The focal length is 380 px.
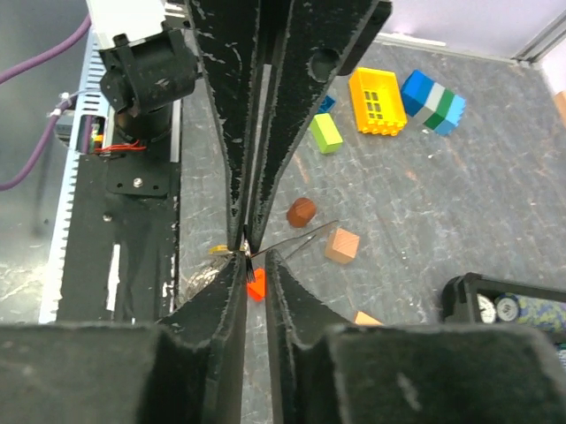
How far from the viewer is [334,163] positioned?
0.540 meters

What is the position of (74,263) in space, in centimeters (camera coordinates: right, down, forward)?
(-21.7, 5.4, 38.3)

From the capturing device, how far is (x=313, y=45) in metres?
0.099

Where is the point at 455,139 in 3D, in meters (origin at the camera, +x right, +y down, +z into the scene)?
(0.276, -0.118, 0.633)

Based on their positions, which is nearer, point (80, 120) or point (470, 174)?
point (80, 120)

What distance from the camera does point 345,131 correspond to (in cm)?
57.1

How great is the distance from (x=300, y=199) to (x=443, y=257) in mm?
220

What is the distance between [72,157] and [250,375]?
1.042 feet

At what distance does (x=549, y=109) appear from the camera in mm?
742

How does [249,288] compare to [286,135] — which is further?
[249,288]

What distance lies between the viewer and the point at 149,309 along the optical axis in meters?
0.390

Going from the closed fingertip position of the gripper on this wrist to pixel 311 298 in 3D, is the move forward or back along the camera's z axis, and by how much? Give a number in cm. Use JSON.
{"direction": "back", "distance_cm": 5.3}

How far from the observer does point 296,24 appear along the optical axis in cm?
9.5

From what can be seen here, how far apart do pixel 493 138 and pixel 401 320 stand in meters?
0.380

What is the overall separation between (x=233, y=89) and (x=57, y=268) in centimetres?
35.8

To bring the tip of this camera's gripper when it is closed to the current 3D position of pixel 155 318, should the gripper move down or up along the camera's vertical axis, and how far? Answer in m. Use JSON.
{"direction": "down", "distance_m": 0.093}

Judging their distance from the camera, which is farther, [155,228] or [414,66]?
[414,66]

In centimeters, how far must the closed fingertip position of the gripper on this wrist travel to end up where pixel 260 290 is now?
27.3

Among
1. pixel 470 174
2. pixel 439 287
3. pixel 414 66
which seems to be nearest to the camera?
pixel 439 287

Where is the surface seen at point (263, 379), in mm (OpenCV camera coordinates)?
(-20, 175, 397)

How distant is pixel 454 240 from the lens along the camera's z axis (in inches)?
21.55

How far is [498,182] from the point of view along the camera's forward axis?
62.1 cm

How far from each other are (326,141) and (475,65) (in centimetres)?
40.4

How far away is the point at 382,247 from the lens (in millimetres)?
507

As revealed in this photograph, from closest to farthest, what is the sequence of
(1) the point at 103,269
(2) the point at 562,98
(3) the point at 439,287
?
(1) the point at 103,269
(3) the point at 439,287
(2) the point at 562,98

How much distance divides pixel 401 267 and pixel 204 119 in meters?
0.323

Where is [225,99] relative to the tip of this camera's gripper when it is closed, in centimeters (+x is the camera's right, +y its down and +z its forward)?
(-0.6, -5.0, -3.9)
